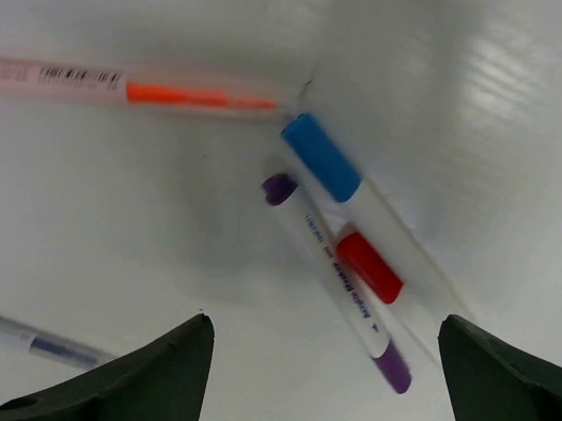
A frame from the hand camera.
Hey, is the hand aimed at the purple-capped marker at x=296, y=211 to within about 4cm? Yes.
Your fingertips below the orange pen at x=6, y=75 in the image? Yes.
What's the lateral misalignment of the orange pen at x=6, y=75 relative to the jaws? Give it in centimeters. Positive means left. 10.0
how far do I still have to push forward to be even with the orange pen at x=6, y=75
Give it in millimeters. 50
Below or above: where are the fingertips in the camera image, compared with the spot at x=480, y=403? Above.
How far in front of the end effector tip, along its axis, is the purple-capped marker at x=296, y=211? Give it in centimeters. 3.5
